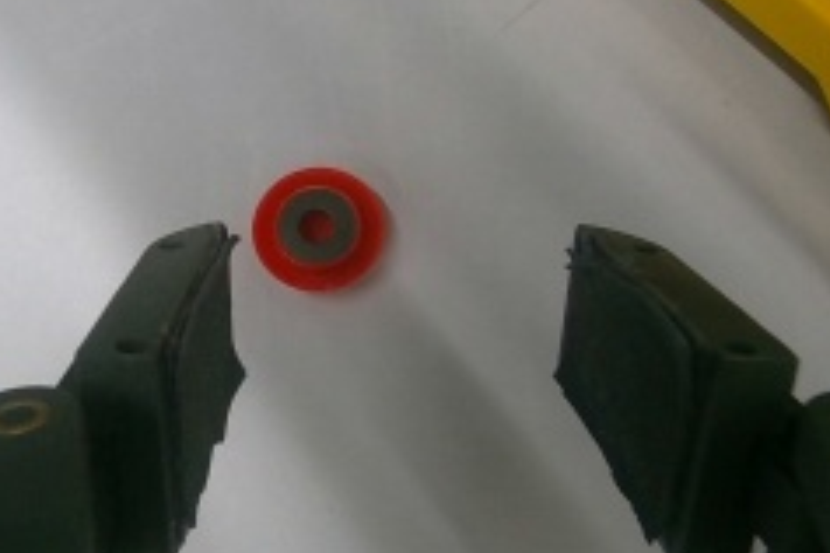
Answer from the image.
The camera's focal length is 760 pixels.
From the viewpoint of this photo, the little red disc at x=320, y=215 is 171 mm away.
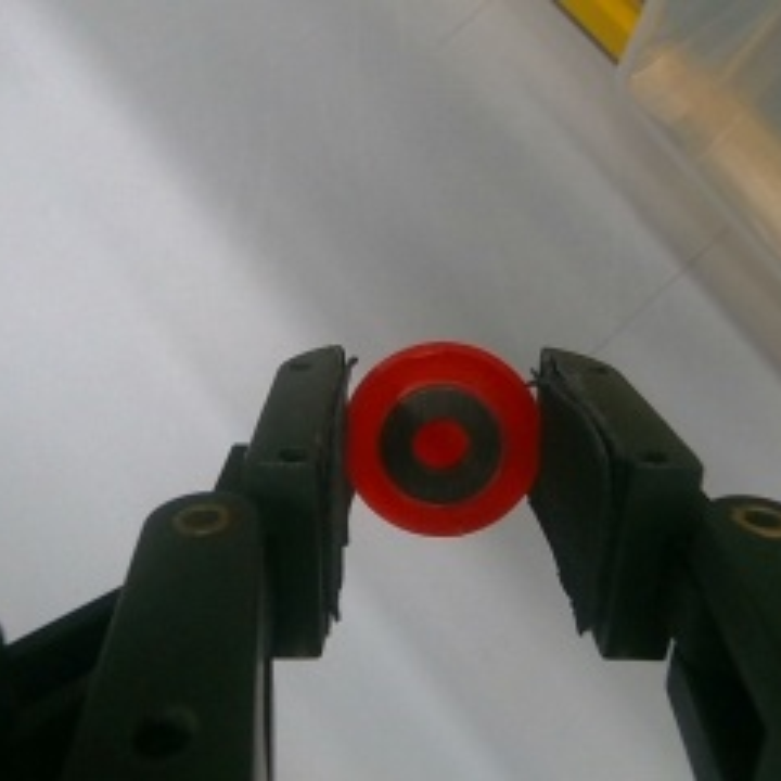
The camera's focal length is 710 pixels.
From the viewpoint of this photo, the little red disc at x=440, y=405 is 88 mm away.
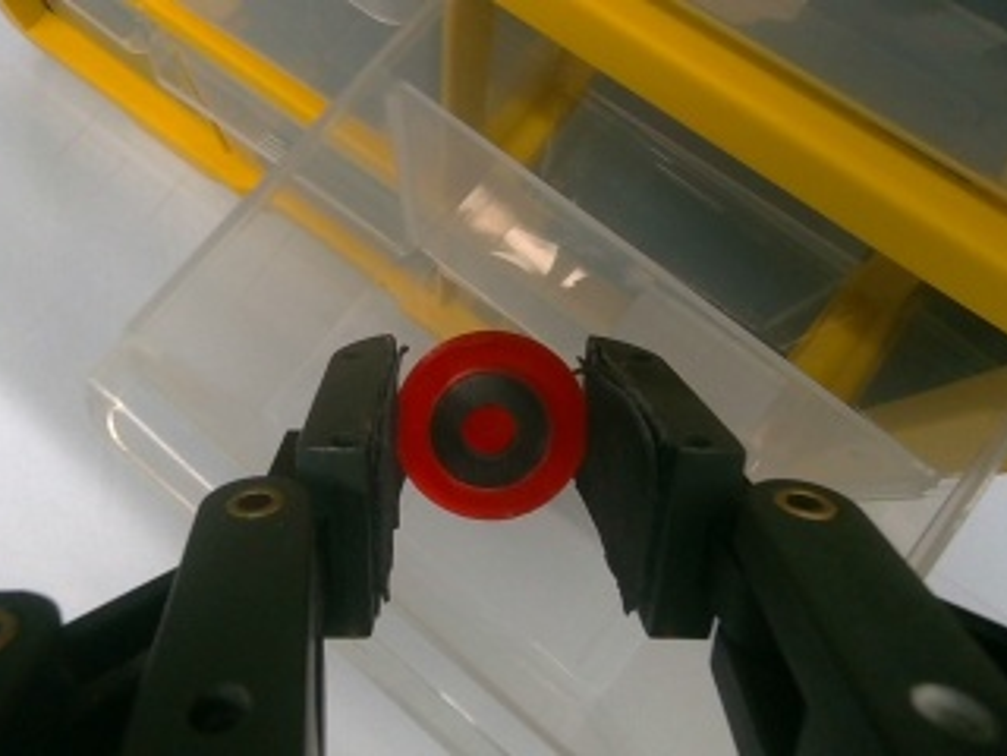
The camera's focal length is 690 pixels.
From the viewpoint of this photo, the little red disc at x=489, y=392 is 89 mm away.
